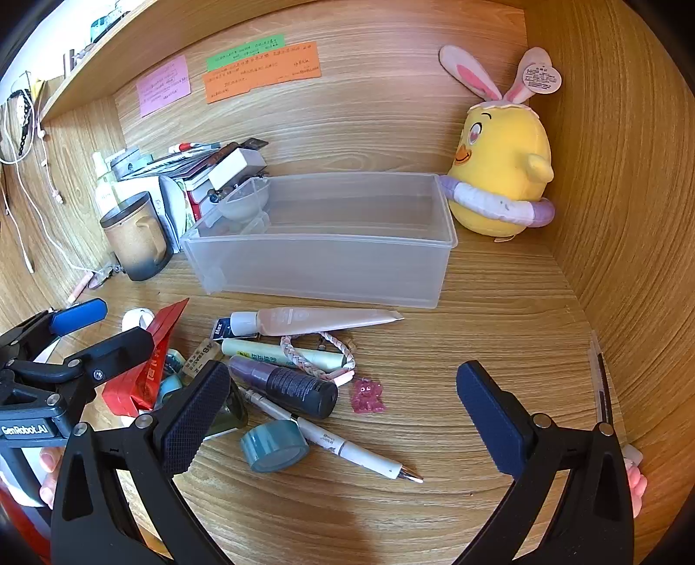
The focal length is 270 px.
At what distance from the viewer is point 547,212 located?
0.22 meters

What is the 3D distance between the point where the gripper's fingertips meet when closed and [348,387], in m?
0.07

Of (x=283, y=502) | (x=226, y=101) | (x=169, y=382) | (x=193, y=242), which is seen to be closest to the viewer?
(x=283, y=502)

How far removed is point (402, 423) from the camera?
0.16 meters

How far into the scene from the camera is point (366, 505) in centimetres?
12.1

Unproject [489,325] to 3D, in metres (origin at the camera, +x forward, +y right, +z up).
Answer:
(0.210, 0.130, -0.033)

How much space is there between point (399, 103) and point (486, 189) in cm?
19.7

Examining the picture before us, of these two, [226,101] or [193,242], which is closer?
[193,242]

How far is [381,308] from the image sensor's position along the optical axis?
241mm

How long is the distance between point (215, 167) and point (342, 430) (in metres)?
0.40

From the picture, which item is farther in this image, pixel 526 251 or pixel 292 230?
pixel 292 230

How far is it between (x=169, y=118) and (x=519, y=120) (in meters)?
0.57

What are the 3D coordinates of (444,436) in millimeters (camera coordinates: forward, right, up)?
(148, 67, -97)

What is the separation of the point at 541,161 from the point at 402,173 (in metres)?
0.17

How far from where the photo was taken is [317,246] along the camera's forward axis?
0.21m

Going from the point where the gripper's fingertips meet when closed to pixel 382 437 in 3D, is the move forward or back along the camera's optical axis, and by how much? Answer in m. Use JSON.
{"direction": "forward", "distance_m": 0.026}

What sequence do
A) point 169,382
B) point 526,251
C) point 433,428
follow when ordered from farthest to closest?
point 526,251, point 169,382, point 433,428

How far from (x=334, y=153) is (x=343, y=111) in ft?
0.24

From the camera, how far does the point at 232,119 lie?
1.202ft

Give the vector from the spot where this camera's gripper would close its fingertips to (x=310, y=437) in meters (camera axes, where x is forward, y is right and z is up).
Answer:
(0.023, -0.022, -0.059)

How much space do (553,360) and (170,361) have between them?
32.9cm

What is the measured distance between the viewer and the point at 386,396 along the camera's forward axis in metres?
0.18

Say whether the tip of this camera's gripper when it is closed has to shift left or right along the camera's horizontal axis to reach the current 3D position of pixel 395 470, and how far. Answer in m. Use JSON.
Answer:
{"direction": "right", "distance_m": 0.030}

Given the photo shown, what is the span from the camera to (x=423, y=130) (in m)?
0.34

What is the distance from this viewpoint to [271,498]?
0.417ft

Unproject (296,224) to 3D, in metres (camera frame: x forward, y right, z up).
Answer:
(0.373, -0.067, 0.092)
